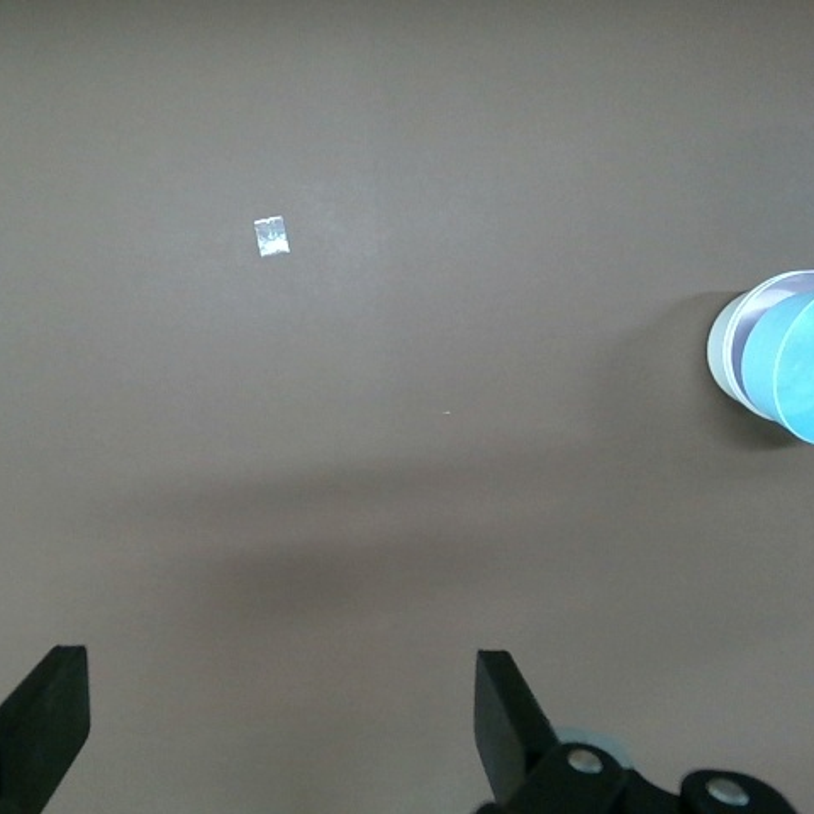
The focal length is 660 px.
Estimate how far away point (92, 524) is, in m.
0.57
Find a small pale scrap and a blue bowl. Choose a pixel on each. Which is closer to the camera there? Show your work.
Small pale scrap: at (273, 241), depth ≈ 54.5 cm
Blue bowl: at (804, 346), depth ≈ 47.8 cm
Compare the depths: 47.8 < 54.5
Closer: blue bowl
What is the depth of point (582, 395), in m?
0.56
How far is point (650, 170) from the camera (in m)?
0.54
